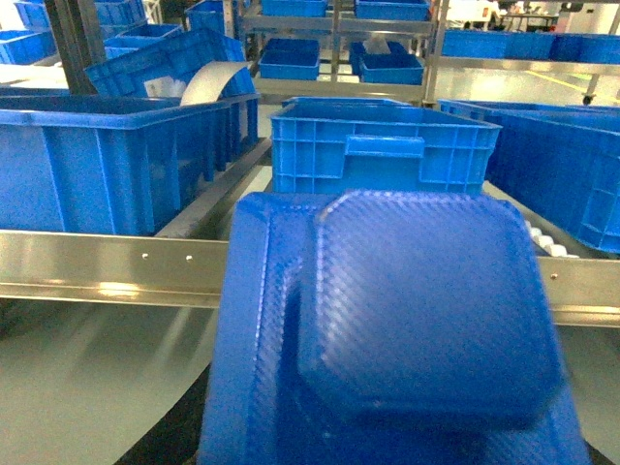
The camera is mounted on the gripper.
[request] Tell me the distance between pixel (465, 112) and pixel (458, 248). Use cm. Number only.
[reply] 110.9
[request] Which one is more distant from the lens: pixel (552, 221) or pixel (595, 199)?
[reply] pixel (552, 221)
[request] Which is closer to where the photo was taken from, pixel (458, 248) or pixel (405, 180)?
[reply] pixel (458, 248)
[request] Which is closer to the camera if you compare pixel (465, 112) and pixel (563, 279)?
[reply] pixel (563, 279)
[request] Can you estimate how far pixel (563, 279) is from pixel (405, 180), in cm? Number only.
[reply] 24.3
